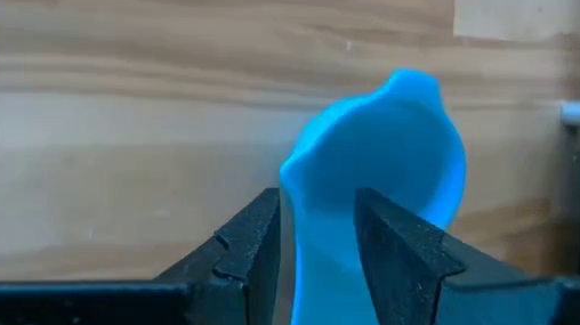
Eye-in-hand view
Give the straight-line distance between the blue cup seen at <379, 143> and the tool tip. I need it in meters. 0.029 m
